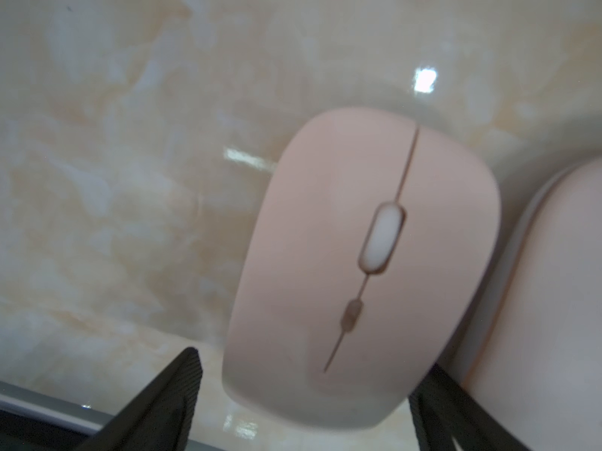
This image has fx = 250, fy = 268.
1. the move, not forward, that aims the claw at the pink mouse at (337,253)? Give it in centimeters. Return JSON. Count right and down as positive.
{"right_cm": 0.7, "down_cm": -5.6}
